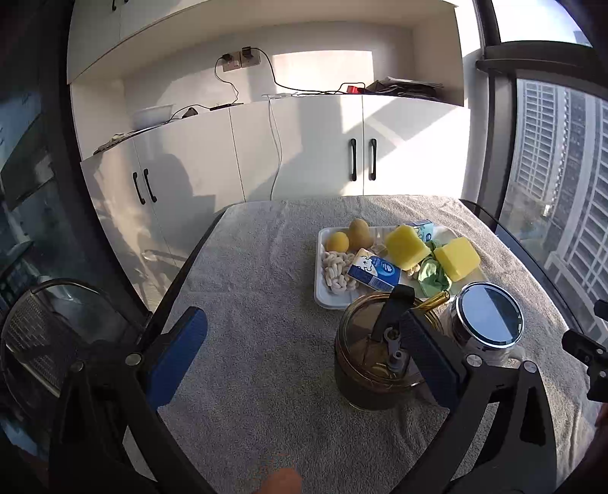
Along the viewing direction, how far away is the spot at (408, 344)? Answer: approx. 93 millimeters
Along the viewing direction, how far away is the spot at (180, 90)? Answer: approx. 844 millimeters
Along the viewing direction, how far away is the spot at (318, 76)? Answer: approx. 841 millimeters
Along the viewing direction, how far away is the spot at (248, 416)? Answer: approx. 199 millimeters
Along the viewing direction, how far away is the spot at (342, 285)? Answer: approx. 330 millimeters
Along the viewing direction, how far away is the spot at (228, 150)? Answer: approx. 651 millimeters
